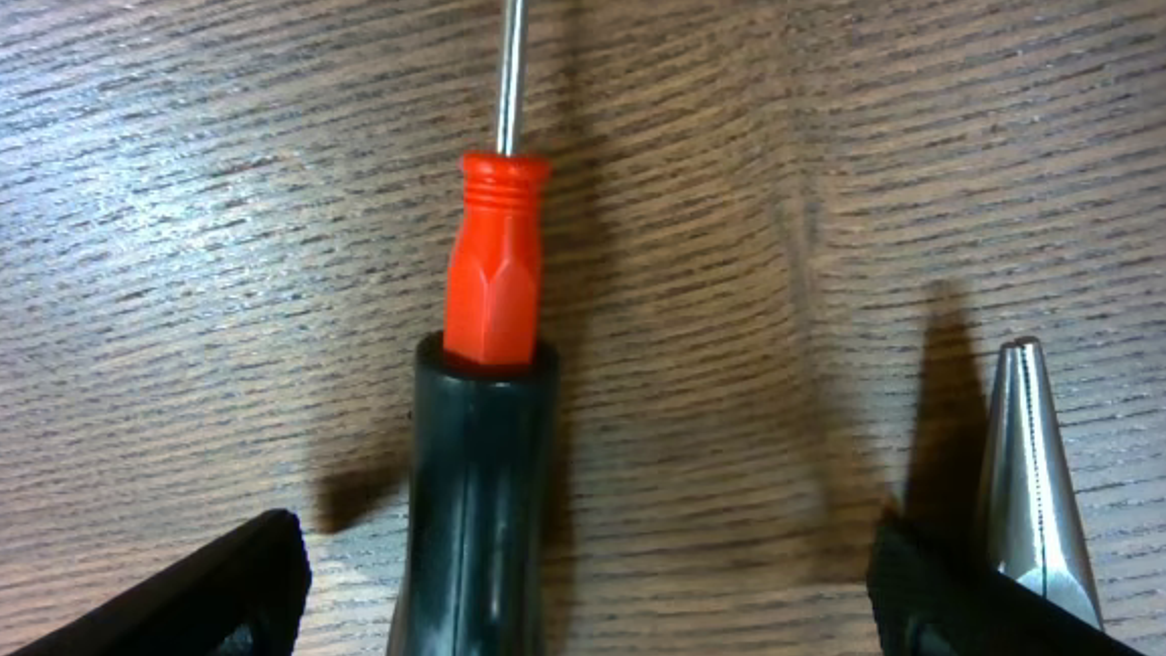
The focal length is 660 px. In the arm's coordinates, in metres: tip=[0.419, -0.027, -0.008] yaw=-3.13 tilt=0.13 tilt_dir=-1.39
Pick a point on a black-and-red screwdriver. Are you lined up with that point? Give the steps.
Black-and-red screwdriver: pixel (468, 614)
Spot straight below the gripper: (586, 529)
Error right in the image ≈ -0.015 m
Error up in the image ≈ -0.001 m
Image right, in the arm's axes = (cos(yaw), sin(yaw)) = (cos(-3.13), sin(-3.13)) = (-1.000, -0.012)
Image up, in the arm's axes = (-sin(yaw), cos(yaw)) = (0.012, -1.000)
Move = error right × image right + error up × image up = -0.015 × (-1.000, -0.012) + (-0.001) × (0.012, -1.000) = (0.015, 0.001) m
Goal = tip + move = (0.419, -0.027) + (0.015, 0.001) = (0.434, -0.026) m
Distance to move = √(0.015² + 0.001²) = 0.015 m
Lined up (within 0.02 m)? 0.015 < 0.02, so yes
